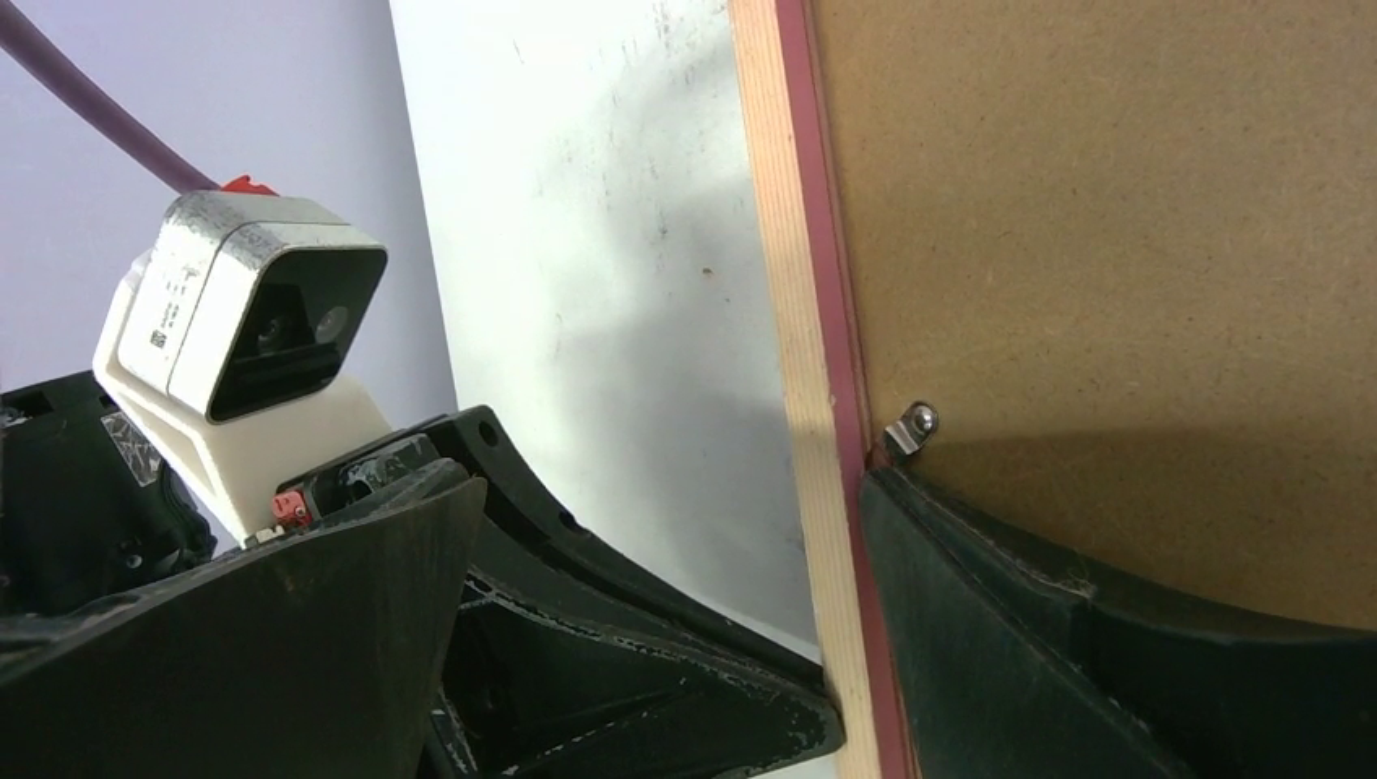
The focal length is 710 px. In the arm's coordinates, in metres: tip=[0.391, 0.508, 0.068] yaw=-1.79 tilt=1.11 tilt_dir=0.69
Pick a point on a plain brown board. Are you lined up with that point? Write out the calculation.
Plain brown board: pixel (1106, 158)
Going straight down, the gripper lands at: (788, 444)
Error right in the image: about 0.058 m
Error up in the image: about 0.064 m
Image right, in the arm's axes = (cos(yaw), sin(yaw)) = (cos(-1.79), sin(-1.79)) = (-0.217, -0.976)
Image up, in the arm's axes = (-sin(yaw), cos(yaw)) = (0.976, -0.217)
Move = error right * image right + error up * image up = 0.058 * (-0.217, -0.976) + 0.064 * (0.976, -0.217) = (0.050, -0.070) m
Target = tip + move = (0.391, 0.508) + (0.050, -0.070) = (0.441, 0.438) m
Length of the move = sqrt(0.050^2 + (-0.070)^2) = 0.086 m
Lined up (within 0.02 m)? 0.086 >= 0.02, so no
